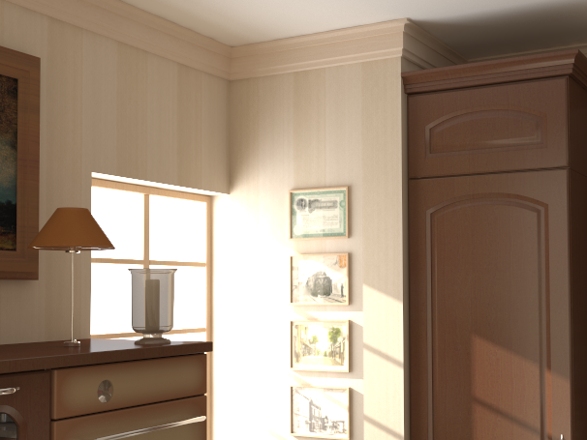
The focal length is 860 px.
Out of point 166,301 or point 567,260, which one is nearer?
point 166,301

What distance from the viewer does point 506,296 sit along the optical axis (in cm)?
296

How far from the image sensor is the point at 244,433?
3.46m

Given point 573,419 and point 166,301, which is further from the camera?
point 573,419

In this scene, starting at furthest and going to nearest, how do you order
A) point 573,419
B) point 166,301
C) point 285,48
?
1. point 285,48
2. point 573,419
3. point 166,301

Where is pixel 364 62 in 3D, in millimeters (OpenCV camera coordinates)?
(273, -600, 3289)

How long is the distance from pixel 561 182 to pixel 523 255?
285mm

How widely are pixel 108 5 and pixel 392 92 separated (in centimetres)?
104

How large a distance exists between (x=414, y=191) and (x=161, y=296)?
110 cm

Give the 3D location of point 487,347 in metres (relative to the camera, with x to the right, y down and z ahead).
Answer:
(0.69, 0.45, 2.98)

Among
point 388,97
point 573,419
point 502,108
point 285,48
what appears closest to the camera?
point 573,419

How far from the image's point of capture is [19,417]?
2.04 metres

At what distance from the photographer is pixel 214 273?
11.8ft

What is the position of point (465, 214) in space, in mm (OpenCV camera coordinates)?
(621, -22, 3067)

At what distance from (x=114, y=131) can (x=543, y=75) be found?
149cm

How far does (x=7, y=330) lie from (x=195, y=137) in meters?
1.13

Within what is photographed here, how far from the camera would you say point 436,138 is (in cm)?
315

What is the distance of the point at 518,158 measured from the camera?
2.97 m

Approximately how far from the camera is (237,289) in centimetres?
353

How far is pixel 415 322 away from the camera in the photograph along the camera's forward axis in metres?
3.13

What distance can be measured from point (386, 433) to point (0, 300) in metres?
1.42

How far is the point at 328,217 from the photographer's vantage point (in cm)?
332

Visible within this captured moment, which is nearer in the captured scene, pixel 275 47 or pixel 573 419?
pixel 573 419
